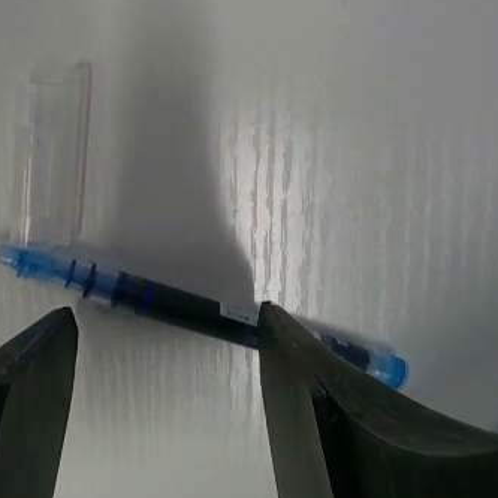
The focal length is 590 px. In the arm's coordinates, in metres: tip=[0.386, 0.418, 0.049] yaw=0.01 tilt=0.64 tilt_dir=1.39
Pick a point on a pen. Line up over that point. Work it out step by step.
Pen: at (157, 301)
Going straight down, the gripper lands at: (162, 304)
Gap right in the picture ≈ -0.002 m
Gap up in the picture ≈ 0.000 m
Picture right, in the arm's axes = (cos(yaw), sin(yaw)) = (cos(0.01), sin(0.01)) = (1.000, 0.010)
Picture up, in the arm's axes = (-sin(yaw), cos(yaw)) = (-0.010, 1.000)
Move = gap right · picture right + gap up · picture up = -0.002 · (1.000, 0.010) + 0.000 · (-0.010, 1.000) = (-0.002, 0.000) m
New position = tip + move = (0.386, 0.418) + (-0.002, 0.000) = (0.384, 0.418) m
Length of the move = √((-0.002)² + 0.000²) = 0.002 m
Lined up already (within 0.02 m)? 0.002 < 0.02, so yes
